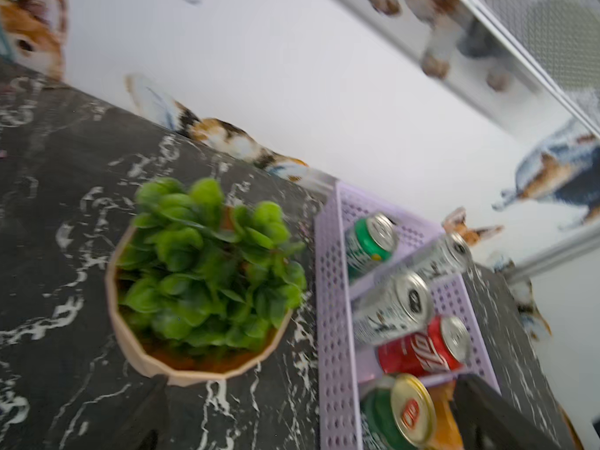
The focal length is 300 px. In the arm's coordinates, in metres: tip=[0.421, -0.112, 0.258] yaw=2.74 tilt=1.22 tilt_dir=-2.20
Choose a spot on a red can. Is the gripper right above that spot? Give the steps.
Red can: pixel (432, 351)
Spot straight below the gripper: (166, 448)
Error right in the picture ≈ 0.255 m
Error up in the picture ≈ 0.092 m
Picture right, in the arm's axes = (cos(yaw), sin(yaw)) = (cos(2.74), sin(2.74)) = (-0.920, 0.391)
Picture up, in the arm's axes = (-sin(yaw), cos(yaw)) = (-0.391, -0.920)
Move = error right · picture right + error up · picture up = 0.255 · (-0.920, 0.391) + 0.092 · (-0.391, -0.920) = (-0.271, 0.015) m
Target = tip + move = (0.421, -0.112) + (-0.271, 0.015) = (0.150, -0.097) m
Length of the move = √((-0.271)² + 0.015²) = 0.271 m
Lined up (within 0.02 m)? 0.271 ≥ 0.02, so no
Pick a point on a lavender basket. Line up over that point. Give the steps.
Lavender basket: pixel (347, 363)
Spot straight below the gripper: (166, 448)
Error right in the picture ≈ 0.147 m
Error up in the picture ≈ 0.070 m
Picture right, in the arm's axes = (cos(yaw), sin(yaw)) = (cos(2.74), sin(2.74)) = (-0.920, 0.391)
Picture up, in the arm's axes = (-sin(yaw), cos(yaw)) = (-0.391, -0.920)
Move = error right · picture right + error up · picture up = 0.147 · (-0.920, 0.391) + 0.070 · (-0.391, -0.920) = (-0.163, -0.007) m
Target = tip + move = (0.421, -0.112) + (-0.163, -0.007) = (0.258, -0.119) m
Length of the move = √((-0.163)² + (-0.007)²) = 0.163 m
Lined up already (within 0.02 m)? 0.163 ≥ 0.02, so no
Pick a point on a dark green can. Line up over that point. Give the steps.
Dark green can: pixel (371, 239)
Spot straight below the gripper: (166, 448)
Error right in the picture ≈ 0.164 m
Error up in the picture ≈ 0.203 m
Picture right, in the arm's axes = (cos(yaw), sin(yaw)) = (cos(2.74), sin(2.74)) = (-0.920, 0.391)
Picture up, in the arm's axes = (-sin(yaw), cos(yaw)) = (-0.391, -0.920)
Move = error right · picture right + error up · picture up = 0.164 · (-0.920, 0.391) + 0.203 · (-0.391, -0.920) = (-0.230, -0.123) m
Target = tip + move = (0.421, -0.112) + (-0.230, -0.123) = (0.191, -0.235) m
Length of the move = √((-0.230)² + (-0.123)²) = 0.261 m
Lined up already (within 0.02 m)? 0.261 ≥ 0.02, so no
